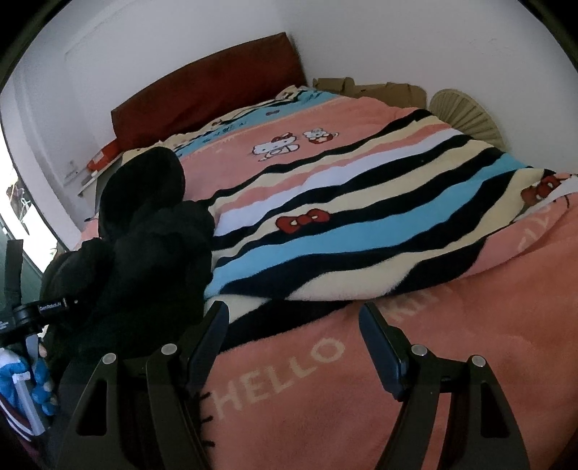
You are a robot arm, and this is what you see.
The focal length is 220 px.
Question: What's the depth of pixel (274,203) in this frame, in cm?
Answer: 38.7 cm

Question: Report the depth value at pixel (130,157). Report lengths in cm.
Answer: 122.0 cm

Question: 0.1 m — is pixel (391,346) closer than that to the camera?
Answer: Yes

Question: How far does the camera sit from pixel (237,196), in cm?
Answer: 44.6 cm

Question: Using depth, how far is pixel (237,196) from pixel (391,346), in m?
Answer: 0.427 m

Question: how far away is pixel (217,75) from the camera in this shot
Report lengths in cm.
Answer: 114.3 cm

